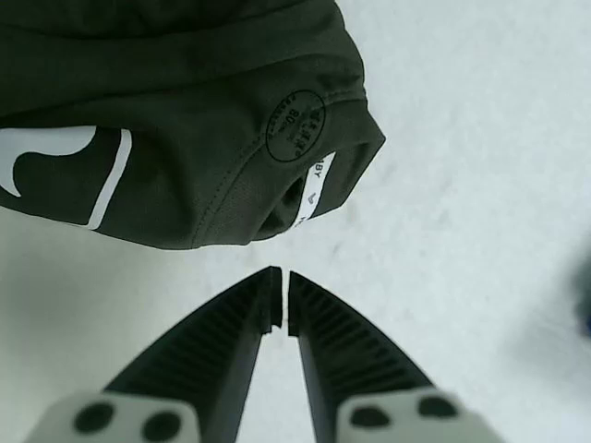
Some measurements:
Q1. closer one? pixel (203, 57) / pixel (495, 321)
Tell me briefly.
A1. Pixel (203, 57) is nearer the lens.

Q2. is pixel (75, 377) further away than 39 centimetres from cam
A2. No

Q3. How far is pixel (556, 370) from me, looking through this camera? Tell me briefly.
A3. 22.2 centimetres from the camera.

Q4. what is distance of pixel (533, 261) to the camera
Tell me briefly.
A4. Looks like 20.7 centimetres.

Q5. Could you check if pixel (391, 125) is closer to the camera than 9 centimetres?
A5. No

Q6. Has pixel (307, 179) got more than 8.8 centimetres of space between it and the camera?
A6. Yes

